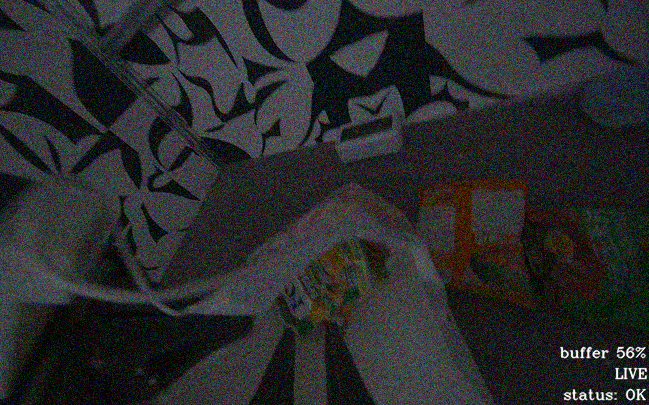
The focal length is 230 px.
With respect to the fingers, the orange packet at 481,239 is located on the right.
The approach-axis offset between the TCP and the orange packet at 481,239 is 17.3 cm.
